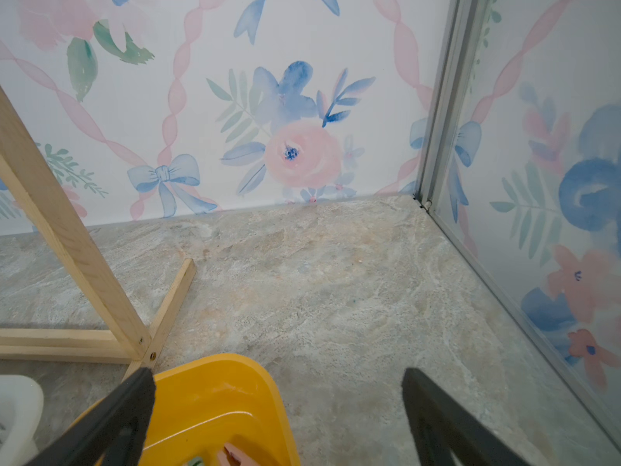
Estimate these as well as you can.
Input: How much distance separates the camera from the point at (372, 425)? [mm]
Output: 224mm
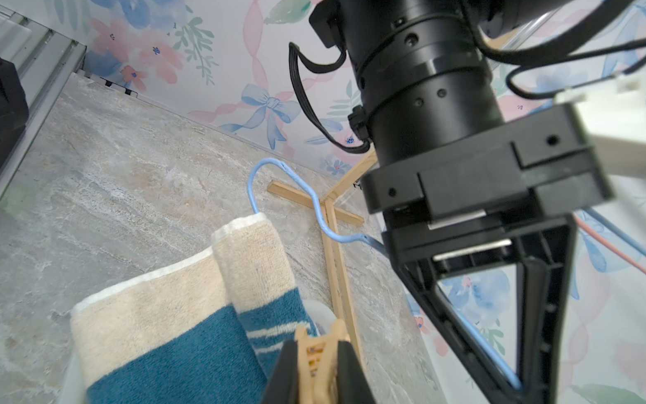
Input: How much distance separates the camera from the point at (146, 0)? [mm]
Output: 449mm
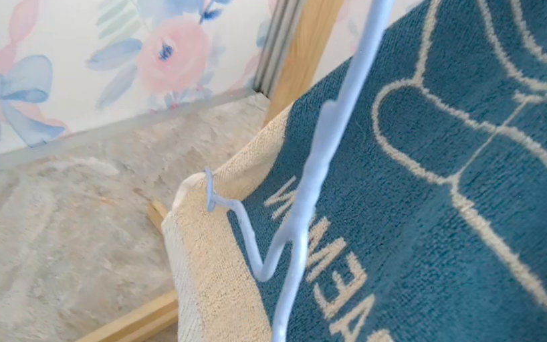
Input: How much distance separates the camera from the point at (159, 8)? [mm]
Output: 660mm
